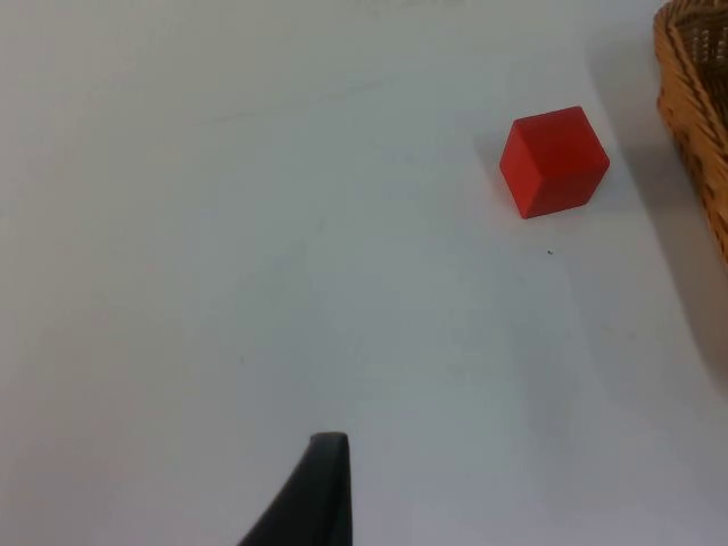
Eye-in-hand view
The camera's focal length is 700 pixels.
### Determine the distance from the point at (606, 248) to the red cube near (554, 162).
approx. 7.4 centimeters

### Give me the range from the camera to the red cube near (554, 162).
approx. 43.7 centimeters

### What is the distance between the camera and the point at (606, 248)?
approx. 46.7 centimeters

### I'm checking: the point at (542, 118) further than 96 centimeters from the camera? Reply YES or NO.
NO

